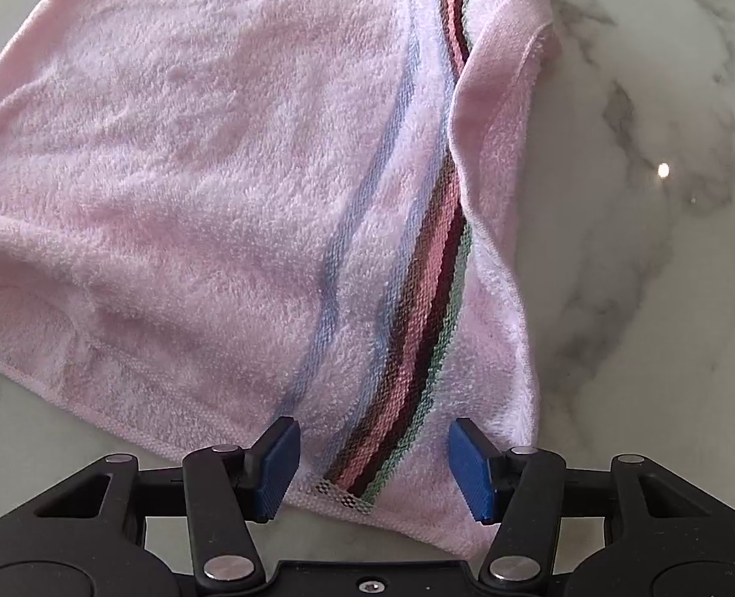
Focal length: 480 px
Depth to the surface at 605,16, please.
The surface at 605,16 sits about 8.7 in away.
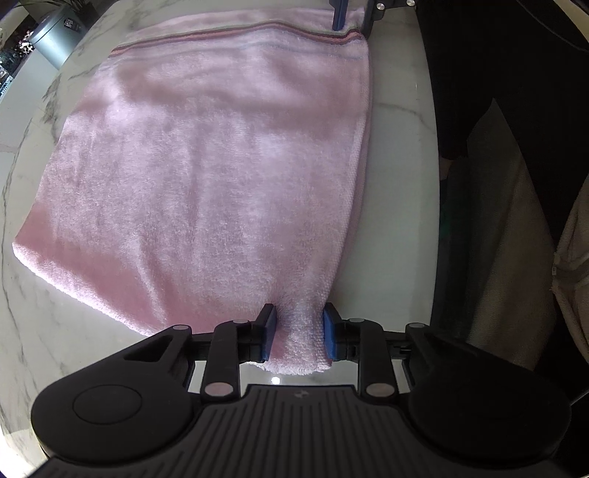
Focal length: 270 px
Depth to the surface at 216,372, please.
The surface at 216,372 sits about 2.7 in away.
